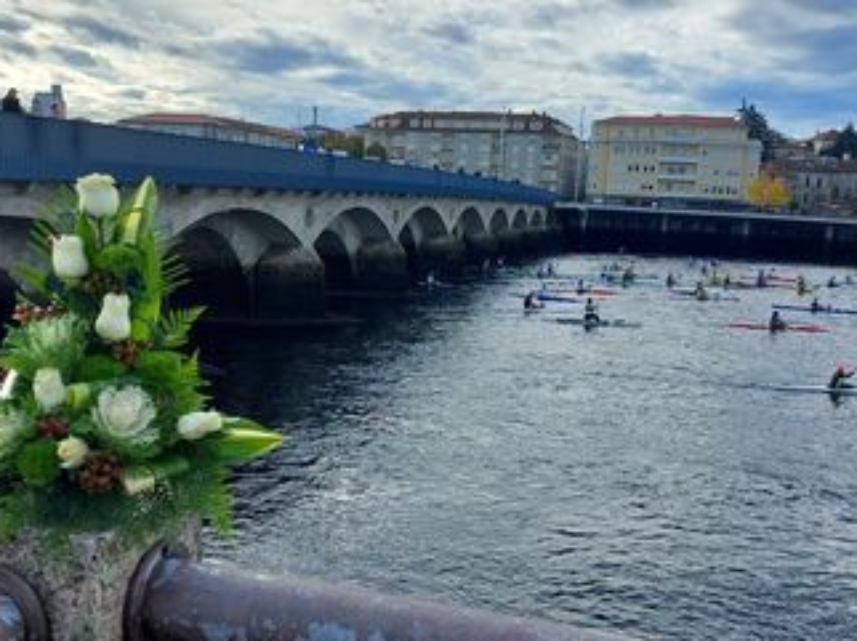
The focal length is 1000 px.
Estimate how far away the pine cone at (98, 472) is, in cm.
265.0
